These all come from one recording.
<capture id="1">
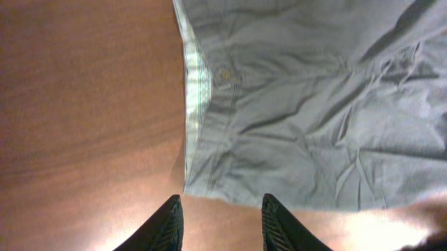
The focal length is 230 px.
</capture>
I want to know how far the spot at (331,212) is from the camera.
~39.3 centimetres
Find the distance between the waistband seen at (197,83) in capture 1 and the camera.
~37.1 centimetres
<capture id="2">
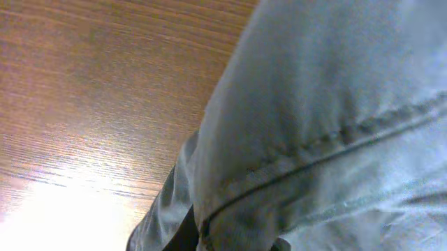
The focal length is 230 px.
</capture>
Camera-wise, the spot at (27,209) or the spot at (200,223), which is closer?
the spot at (200,223)
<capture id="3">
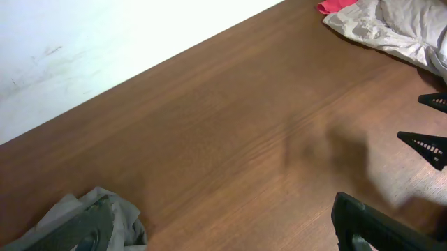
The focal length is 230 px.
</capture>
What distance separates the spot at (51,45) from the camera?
~48.9 centimetres
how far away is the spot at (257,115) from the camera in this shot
~58.6 centimetres
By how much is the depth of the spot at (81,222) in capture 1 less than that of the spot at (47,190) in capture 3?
12.7 centimetres
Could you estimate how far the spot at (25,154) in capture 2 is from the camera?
~22.9 centimetres
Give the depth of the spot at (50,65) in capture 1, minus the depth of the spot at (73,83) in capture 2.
15.4 centimetres
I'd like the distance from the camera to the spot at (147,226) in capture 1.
~6.7 centimetres
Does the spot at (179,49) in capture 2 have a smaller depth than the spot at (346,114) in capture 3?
yes
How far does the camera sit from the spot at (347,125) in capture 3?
~55.8 centimetres
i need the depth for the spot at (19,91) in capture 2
~21.5 centimetres
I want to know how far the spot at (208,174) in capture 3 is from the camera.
~51.7 centimetres
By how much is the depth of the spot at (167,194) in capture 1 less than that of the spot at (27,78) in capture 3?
12.0 centimetres
